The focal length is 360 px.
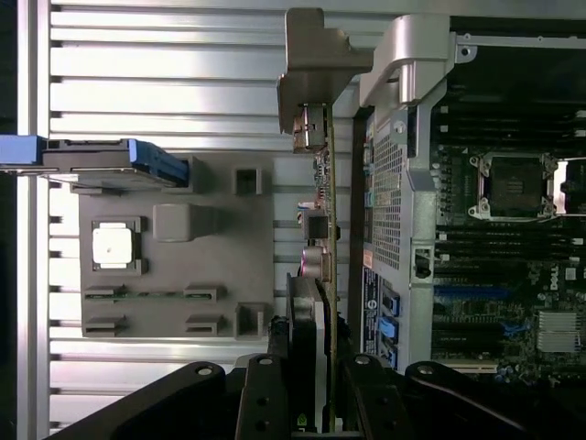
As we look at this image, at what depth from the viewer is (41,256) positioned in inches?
16.16

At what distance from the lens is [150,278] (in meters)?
0.405

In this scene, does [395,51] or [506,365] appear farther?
[506,365]

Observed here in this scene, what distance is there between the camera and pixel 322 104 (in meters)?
0.129

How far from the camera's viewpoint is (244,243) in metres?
0.406

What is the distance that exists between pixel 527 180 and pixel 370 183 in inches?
7.06

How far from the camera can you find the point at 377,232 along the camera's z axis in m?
0.338

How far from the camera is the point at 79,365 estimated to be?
416mm

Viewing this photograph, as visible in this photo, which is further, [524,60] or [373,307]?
[373,307]

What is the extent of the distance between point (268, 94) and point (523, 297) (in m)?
0.363

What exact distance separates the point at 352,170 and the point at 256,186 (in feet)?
0.352

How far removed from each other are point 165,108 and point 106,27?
0.116 m

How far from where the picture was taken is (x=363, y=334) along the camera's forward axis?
398mm

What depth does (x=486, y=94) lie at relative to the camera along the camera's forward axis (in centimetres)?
36.9

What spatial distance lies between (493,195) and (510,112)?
93 millimetres

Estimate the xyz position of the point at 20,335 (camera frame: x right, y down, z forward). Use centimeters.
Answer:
(-31.5, 12.8, 41.3)

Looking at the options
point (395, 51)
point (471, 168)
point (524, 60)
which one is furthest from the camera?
point (471, 168)

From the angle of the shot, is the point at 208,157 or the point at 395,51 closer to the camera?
the point at 395,51

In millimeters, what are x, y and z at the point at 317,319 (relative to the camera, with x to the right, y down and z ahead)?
(8, 32, 121)

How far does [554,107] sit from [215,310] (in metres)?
0.434

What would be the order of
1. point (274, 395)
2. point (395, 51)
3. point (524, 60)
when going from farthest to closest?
point (524, 60), point (395, 51), point (274, 395)

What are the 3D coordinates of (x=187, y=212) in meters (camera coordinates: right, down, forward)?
(-0.077, -0.009, 0.265)

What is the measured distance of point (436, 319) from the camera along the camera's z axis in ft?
1.303
